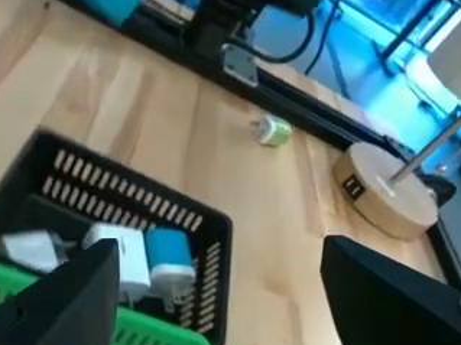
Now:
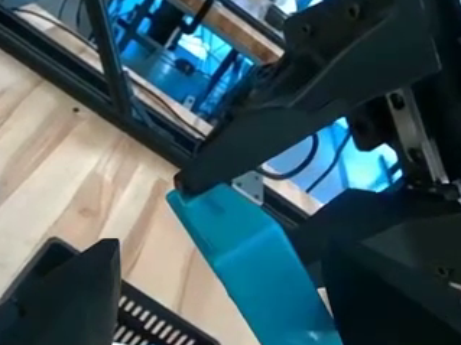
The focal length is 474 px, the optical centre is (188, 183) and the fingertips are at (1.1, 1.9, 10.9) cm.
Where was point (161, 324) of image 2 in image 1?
[166, 205]
